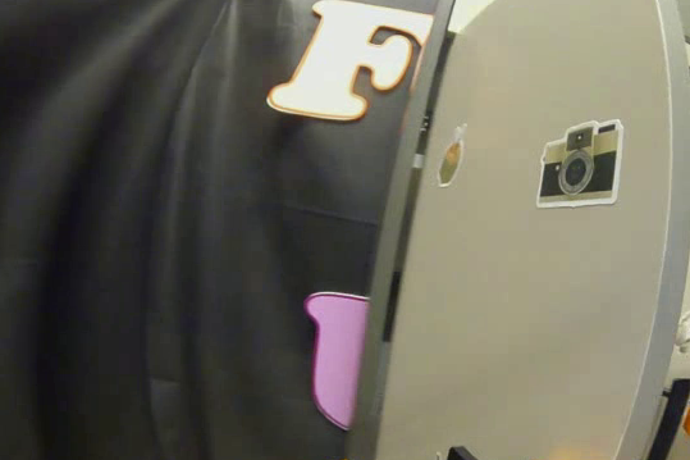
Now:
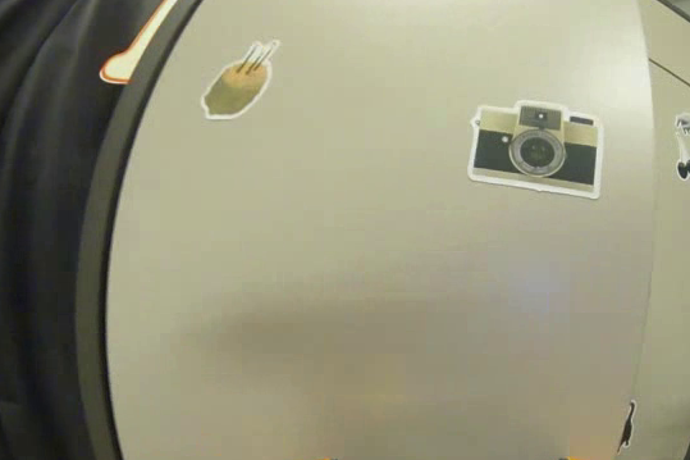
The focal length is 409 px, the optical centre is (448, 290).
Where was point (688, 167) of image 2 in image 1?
out of view
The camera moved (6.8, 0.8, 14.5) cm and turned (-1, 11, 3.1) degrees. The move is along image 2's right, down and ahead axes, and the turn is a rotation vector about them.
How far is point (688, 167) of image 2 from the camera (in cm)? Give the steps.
In image 1: out of view, so can't triangulate
Depth by eye ≈ 31.6 cm
